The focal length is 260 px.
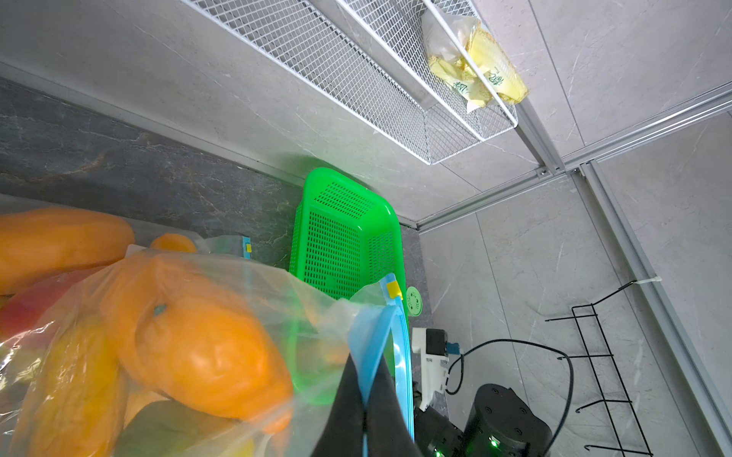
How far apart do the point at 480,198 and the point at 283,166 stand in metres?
0.582

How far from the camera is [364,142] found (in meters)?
0.528

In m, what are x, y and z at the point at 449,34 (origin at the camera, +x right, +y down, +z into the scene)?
(0.072, -0.149, 0.221)

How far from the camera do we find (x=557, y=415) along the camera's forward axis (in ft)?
1.930

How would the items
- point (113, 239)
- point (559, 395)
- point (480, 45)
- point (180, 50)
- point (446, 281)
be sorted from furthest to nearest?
point (446, 281)
point (559, 395)
point (180, 50)
point (113, 239)
point (480, 45)

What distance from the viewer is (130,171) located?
0.370m

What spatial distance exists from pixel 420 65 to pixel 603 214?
597mm

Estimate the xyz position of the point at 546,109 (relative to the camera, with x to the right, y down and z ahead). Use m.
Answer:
(0.352, -0.198, 0.497)

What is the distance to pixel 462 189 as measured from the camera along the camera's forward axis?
748mm

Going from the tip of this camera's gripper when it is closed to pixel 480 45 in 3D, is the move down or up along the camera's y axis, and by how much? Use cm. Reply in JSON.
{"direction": "up", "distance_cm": 20.8}

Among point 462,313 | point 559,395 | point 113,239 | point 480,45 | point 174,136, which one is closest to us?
point 480,45

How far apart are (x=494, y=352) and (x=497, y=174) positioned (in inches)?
18.08

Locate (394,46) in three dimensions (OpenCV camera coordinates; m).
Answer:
(0.027, -0.148, 0.235)

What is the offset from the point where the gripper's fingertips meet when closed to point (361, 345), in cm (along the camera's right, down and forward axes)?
(-0.2, -1.2, -1.2)

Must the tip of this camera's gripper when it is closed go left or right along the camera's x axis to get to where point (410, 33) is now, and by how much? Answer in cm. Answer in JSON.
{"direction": "right", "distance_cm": 4.8}

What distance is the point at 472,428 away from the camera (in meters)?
0.257

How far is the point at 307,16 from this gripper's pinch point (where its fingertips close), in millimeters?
335

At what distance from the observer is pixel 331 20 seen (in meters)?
0.326

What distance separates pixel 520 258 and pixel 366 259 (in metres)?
0.431

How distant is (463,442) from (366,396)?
29.0 cm

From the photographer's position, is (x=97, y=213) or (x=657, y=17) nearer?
(x=97, y=213)

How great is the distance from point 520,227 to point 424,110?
1.572 ft

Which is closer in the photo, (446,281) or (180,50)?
(180,50)

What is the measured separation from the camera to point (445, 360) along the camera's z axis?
13.08 inches

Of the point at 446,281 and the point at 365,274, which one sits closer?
the point at 365,274

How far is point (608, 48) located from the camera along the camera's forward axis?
390 mm

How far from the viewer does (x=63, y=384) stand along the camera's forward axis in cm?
18.3
